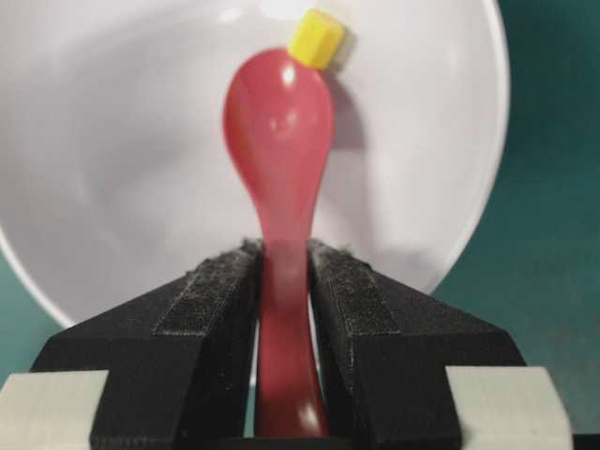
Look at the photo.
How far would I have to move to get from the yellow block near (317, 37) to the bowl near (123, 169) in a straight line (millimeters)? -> Straight line: 86 millimeters.
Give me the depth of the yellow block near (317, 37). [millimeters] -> Roughly 200 millimeters.
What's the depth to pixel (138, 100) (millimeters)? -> 225 millimeters or so.
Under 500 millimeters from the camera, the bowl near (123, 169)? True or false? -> True
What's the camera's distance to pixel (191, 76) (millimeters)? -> About 228 millimeters.
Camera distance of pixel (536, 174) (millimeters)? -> Maybe 225 millimeters.
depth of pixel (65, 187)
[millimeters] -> The depth is 209 millimeters.
